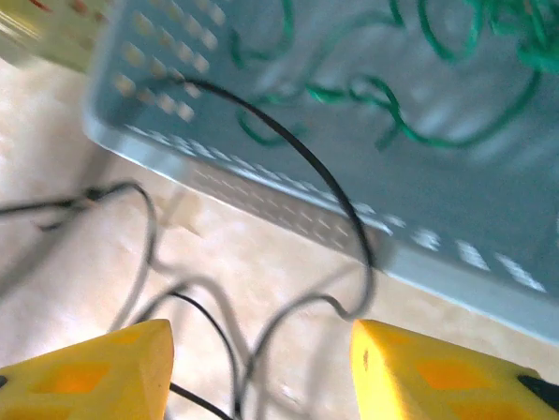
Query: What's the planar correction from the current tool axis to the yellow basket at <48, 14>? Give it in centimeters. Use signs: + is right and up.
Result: [-10.7, 7.6]
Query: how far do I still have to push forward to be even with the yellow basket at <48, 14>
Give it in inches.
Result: 5.5
